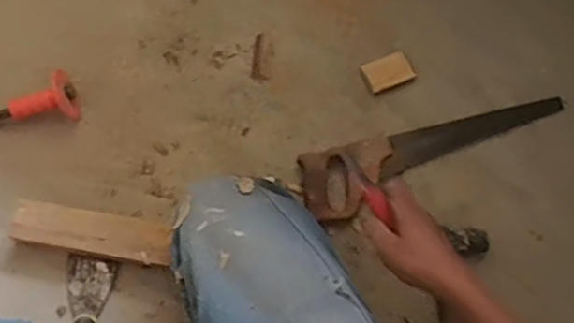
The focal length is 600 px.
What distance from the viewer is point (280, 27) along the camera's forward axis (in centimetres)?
100.8

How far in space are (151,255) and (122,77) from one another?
12.15 inches

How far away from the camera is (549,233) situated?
909mm

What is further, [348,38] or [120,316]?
[348,38]

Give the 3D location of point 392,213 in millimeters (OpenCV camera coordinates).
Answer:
(112, 56, 650)

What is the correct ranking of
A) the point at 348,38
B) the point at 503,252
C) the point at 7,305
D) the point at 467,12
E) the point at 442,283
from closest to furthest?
the point at 442,283 → the point at 7,305 → the point at 503,252 → the point at 348,38 → the point at 467,12

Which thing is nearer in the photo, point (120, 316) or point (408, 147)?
point (120, 316)

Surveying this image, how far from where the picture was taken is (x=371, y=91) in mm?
963

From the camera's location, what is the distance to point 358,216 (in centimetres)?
89.9

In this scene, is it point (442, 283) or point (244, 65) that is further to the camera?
point (244, 65)

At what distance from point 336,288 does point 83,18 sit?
64.5 centimetres

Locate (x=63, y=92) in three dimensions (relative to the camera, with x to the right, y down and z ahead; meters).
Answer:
(-0.336, -0.104, 0.882)

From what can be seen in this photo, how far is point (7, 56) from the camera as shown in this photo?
948 millimetres

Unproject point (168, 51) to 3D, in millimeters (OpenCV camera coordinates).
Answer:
(-194, -179, 970)

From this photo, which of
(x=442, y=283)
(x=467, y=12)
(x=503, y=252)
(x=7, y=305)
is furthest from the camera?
(x=467, y=12)

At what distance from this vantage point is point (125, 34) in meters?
0.980

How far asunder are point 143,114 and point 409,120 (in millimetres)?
425

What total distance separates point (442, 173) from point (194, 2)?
48.9 centimetres

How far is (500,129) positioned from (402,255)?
0.472 metres

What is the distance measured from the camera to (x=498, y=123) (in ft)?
3.218

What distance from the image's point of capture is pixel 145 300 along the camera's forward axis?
33.00 inches

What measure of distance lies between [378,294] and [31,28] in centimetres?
69.2

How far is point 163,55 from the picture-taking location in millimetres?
968
